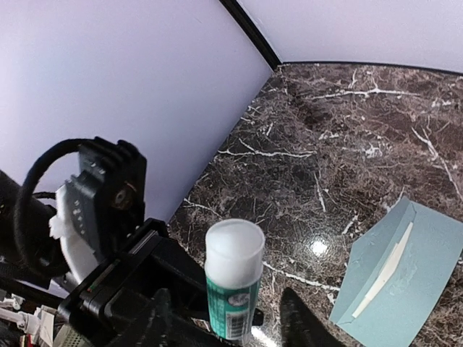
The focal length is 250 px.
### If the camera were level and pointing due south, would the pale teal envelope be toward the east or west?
West

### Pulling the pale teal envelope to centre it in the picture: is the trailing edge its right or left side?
Right

